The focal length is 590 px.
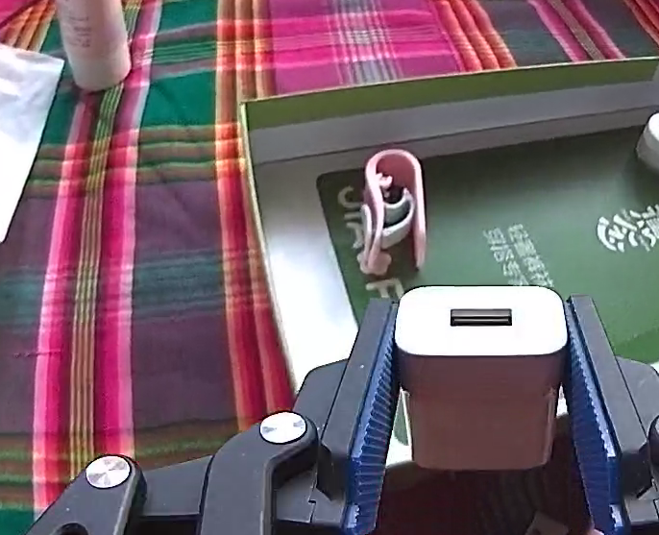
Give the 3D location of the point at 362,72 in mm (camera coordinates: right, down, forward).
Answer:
(15, -97, 286)

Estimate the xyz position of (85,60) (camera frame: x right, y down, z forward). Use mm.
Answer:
(-125, -93, 263)

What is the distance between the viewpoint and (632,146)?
0.255 m

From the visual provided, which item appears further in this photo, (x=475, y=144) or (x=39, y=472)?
(x=475, y=144)

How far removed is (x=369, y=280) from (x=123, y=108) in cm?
15.0

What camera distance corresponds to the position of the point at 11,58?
0.269 meters

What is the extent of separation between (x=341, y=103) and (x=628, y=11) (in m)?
0.244

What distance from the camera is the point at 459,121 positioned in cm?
25.1

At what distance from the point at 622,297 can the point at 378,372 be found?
0.493 ft

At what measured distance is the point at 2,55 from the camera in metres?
0.266

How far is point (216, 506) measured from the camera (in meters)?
0.072

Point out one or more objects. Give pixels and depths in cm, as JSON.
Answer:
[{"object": "pink clip", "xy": [392, 206], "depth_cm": 21.9}, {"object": "white USB charger block", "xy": [481, 378], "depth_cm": 10.7}]

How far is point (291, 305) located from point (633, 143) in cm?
18.2

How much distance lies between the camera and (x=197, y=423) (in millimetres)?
189

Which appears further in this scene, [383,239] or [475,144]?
[475,144]

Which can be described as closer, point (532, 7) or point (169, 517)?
point (169, 517)

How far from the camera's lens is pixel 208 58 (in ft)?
0.950

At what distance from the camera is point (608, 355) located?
0.092 metres
